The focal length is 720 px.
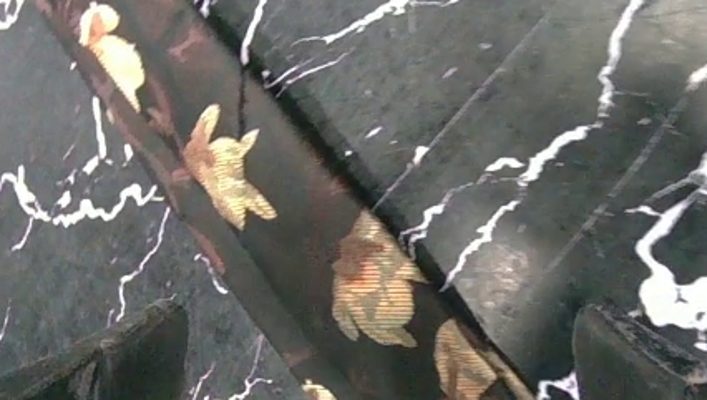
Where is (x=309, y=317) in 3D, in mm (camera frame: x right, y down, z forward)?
(-10, 29, 176)

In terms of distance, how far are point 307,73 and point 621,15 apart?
0.074m

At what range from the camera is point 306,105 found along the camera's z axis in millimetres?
180

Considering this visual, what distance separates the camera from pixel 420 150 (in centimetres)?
16.9

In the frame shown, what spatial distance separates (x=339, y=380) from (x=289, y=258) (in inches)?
1.30

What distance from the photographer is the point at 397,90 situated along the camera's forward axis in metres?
0.169

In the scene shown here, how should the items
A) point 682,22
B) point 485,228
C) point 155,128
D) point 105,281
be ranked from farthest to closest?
point 105,281, point 155,128, point 485,228, point 682,22

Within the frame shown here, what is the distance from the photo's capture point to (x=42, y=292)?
22.5 cm

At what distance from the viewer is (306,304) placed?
17.5 centimetres

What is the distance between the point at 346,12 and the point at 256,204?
50mm

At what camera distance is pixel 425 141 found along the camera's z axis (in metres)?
0.168

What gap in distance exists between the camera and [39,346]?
229 mm

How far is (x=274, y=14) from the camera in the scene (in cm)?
18.0

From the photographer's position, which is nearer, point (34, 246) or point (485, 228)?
point (485, 228)

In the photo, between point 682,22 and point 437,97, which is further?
point 437,97

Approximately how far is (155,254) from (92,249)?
0.022 metres

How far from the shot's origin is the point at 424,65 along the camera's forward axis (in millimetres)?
166

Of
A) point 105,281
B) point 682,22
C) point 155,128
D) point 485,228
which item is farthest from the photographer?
point 105,281

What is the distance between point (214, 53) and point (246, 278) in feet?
0.186

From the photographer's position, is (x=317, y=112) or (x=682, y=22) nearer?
(x=682, y=22)

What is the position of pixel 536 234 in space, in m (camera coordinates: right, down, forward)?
(0.042, 0.008, 0.160)

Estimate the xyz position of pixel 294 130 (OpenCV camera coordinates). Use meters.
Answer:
(-0.013, -0.016, 0.172)

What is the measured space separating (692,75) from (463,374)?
82 millimetres
